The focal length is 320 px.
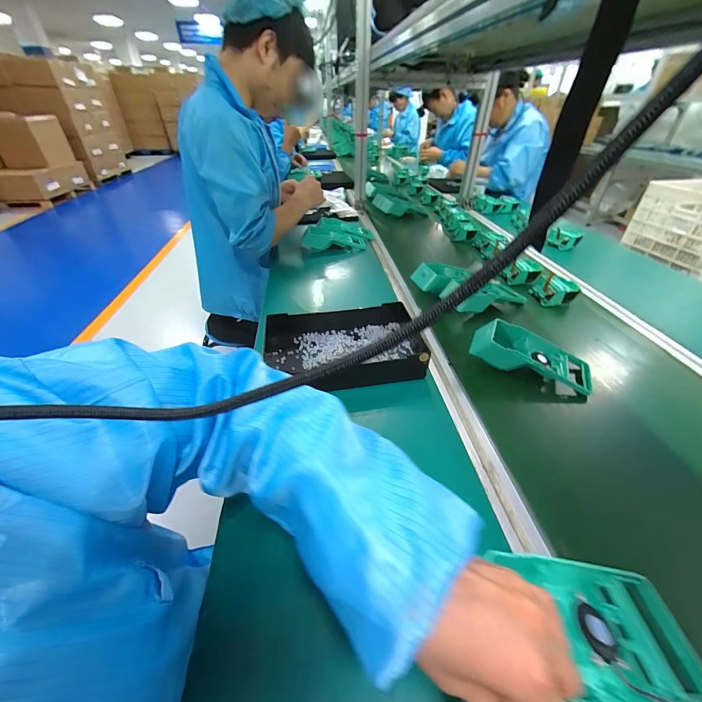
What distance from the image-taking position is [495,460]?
0.410m

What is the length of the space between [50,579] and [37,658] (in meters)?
0.031

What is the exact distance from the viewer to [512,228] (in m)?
1.181

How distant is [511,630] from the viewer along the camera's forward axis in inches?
6.35

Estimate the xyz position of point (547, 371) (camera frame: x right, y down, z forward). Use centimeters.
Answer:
(31.1, 3.2, 50.4)

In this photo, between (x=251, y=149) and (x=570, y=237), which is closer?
(x=251, y=149)

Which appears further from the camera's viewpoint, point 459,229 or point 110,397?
point 459,229

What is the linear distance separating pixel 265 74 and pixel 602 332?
996 millimetres

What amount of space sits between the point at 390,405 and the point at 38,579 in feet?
1.286

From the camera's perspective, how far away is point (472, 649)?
16.0 cm

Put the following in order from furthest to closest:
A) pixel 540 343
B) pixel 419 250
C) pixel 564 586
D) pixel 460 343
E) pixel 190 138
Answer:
pixel 419 250 > pixel 190 138 > pixel 460 343 > pixel 540 343 > pixel 564 586

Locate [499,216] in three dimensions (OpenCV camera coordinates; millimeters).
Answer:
(597, -543, 1280)

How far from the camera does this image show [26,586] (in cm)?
15.8

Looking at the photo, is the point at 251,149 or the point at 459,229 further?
the point at 459,229

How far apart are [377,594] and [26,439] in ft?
0.669

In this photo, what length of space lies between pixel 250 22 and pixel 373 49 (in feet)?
1.269

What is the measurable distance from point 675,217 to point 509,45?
1221 mm

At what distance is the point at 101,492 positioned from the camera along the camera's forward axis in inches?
7.42

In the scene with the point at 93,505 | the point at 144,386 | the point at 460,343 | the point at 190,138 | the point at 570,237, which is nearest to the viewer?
the point at 93,505

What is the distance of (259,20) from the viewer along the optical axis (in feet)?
2.521

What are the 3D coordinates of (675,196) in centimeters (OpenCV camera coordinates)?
(144.6, -68.9, 141.6)

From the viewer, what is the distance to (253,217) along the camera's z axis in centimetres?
78.2

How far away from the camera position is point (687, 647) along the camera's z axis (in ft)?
0.792
